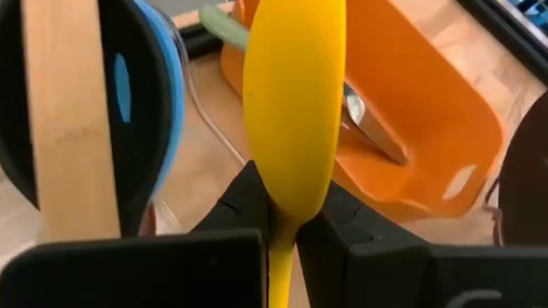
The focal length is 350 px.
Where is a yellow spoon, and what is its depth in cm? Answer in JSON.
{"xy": [295, 49], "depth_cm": 6.4}
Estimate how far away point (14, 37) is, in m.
0.11
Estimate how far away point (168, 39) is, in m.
0.13
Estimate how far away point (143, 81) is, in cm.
12.3
